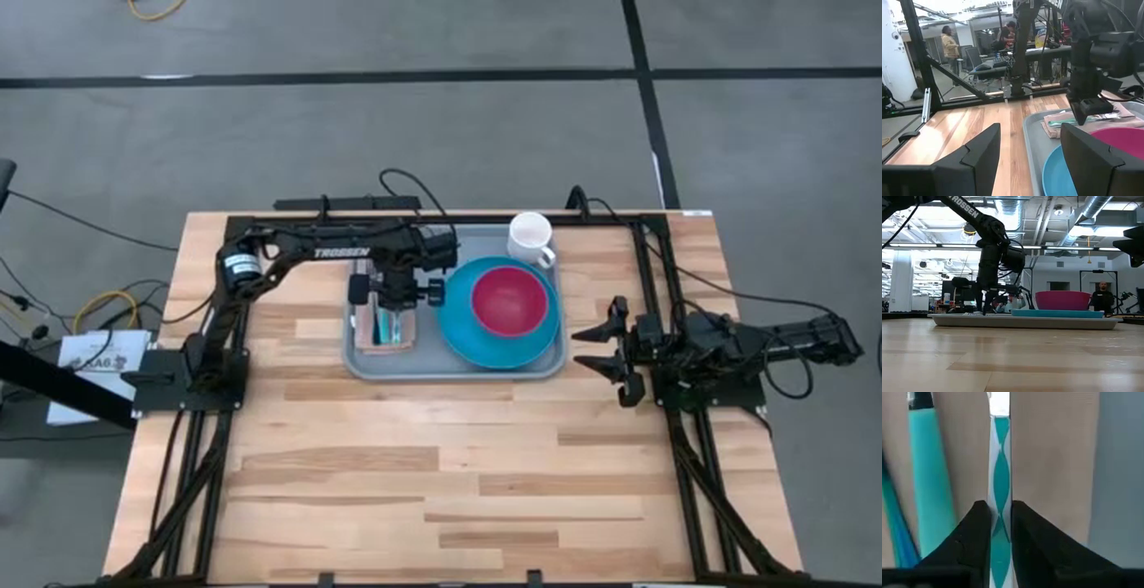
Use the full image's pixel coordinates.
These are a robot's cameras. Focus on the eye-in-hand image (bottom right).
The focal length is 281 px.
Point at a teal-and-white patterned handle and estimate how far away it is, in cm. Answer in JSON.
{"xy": [999, 481], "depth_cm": 11.7}
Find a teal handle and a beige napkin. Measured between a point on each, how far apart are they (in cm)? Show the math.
Teal handle: pixel (929, 472), depth ≈ 12.5 cm
Beige napkin: pixel (1053, 420), depth ≈ 11.4 cm
Offset in the image plane ≈ 5.7 cm
Depth offset = 12.5 − 11.4 = 1.1 cm
Distance = √(offset in the image plane² + depth offset²) = √(5.7² + 1.1²) = 5.8 cm
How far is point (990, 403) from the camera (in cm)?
11.5
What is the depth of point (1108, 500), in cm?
12.7
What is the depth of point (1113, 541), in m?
0.14
